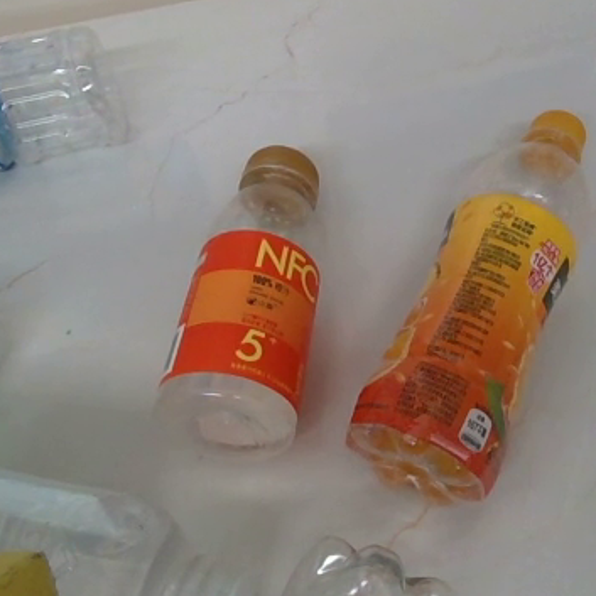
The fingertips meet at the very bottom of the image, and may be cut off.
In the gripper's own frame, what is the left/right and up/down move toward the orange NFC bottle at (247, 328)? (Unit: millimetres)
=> 52 millimeters left; 39 millimeters down
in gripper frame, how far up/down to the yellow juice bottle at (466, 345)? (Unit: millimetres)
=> 42 millimeters down
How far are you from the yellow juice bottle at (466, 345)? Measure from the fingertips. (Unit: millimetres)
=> 173 millimeters
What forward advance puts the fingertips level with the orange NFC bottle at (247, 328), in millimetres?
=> 172 millimeters
